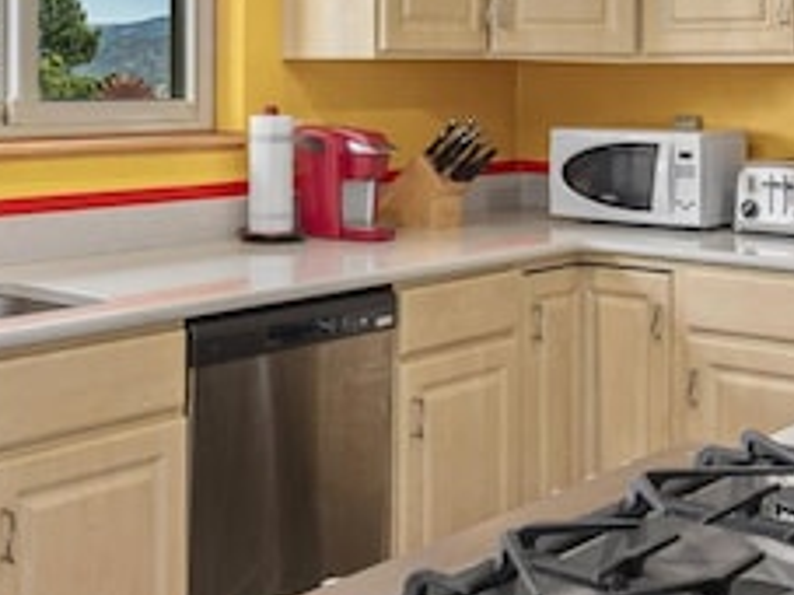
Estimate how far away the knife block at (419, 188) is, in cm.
404.7
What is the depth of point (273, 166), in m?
3.621
